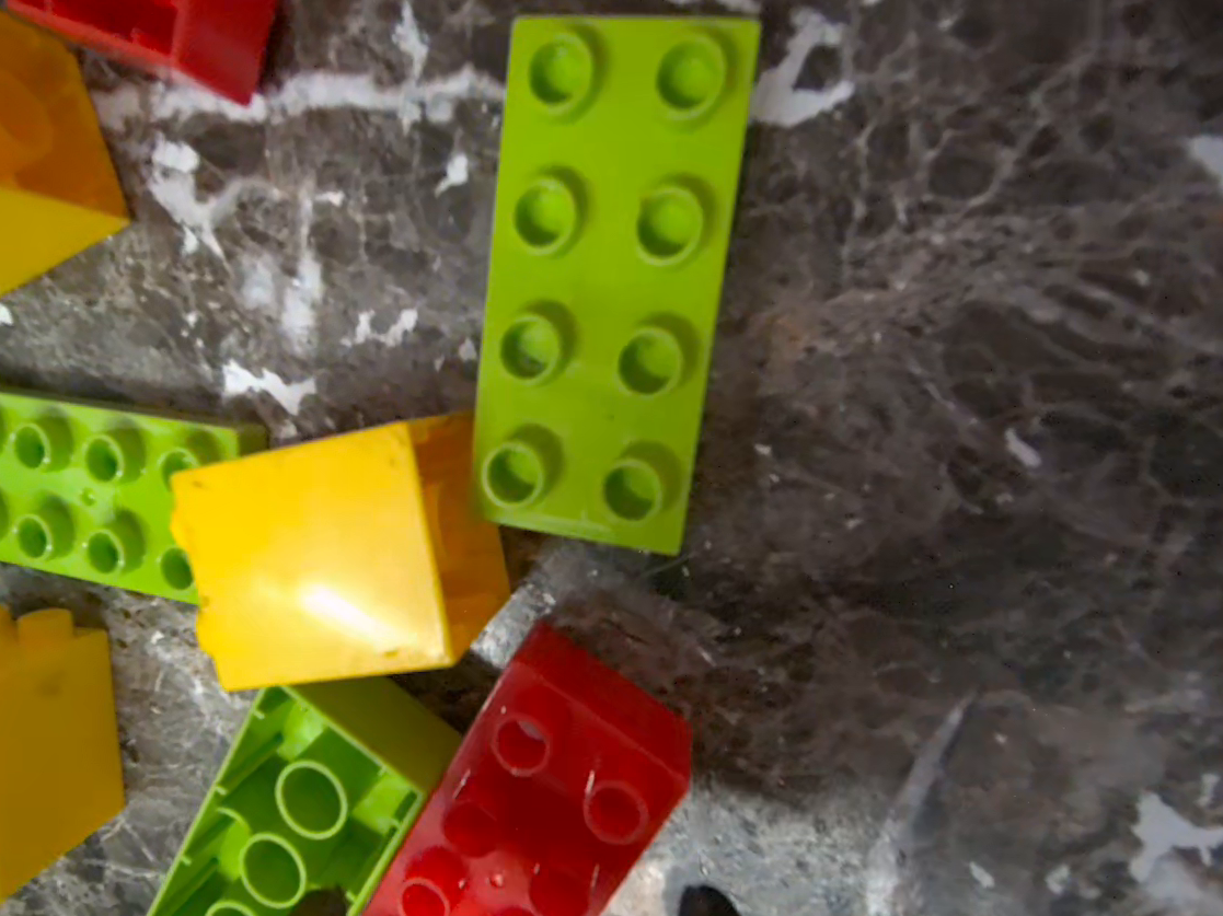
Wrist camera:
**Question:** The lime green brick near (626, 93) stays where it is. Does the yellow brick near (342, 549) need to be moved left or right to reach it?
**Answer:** right

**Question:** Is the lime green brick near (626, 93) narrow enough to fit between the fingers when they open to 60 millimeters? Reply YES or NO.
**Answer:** YES

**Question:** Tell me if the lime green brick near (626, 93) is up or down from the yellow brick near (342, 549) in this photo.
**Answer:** up

